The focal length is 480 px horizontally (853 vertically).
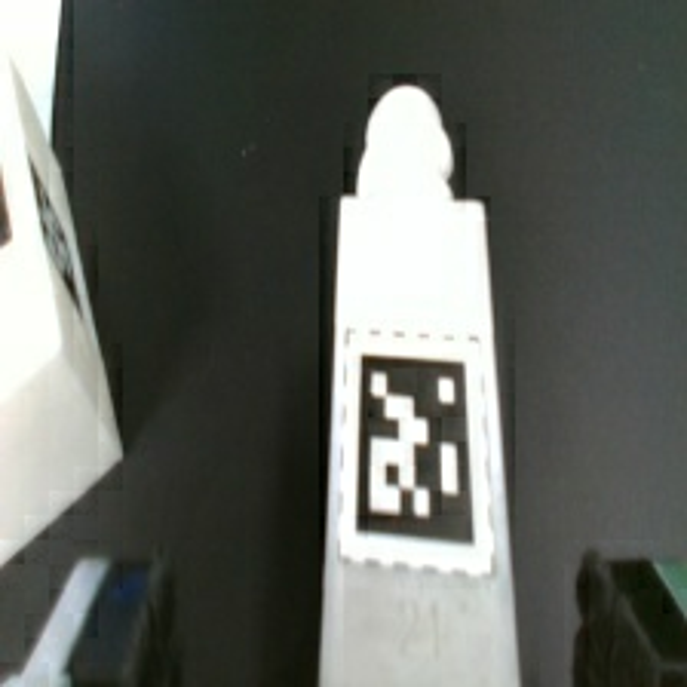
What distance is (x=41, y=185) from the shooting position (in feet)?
0.37

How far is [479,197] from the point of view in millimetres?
140

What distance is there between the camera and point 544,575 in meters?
0.11

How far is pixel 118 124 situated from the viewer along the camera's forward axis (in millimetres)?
151

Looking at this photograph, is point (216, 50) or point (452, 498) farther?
point (216, 50)

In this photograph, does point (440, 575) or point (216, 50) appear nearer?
point (440, 575)

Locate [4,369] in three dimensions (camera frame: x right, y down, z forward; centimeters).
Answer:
(-6.4, 0.3, 9.0)

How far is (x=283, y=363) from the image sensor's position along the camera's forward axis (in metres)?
0.12

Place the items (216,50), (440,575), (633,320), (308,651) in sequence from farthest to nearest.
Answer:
(216,50)
(633,320)
(308,651)
(440,575)

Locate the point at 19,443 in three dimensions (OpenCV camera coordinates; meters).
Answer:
(-0.065, 0.012, 0.096)

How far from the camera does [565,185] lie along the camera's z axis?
0.14m

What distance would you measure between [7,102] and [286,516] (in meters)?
0.08

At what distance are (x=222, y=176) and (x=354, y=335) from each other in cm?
7.1

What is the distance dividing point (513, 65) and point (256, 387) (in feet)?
0.33

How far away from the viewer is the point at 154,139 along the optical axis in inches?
5.87

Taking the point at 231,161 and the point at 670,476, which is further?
the point at 231,161

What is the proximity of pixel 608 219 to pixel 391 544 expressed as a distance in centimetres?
9.6

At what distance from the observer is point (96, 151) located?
14.8cm

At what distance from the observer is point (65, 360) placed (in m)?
0.09

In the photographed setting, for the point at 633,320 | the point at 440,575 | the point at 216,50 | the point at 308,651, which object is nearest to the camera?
the point at 440,575

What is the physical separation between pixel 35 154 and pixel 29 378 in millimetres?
41

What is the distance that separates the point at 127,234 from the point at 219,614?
0.07 metres

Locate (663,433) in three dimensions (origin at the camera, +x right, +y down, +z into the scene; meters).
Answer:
(0.076, 0.013, 0.117)
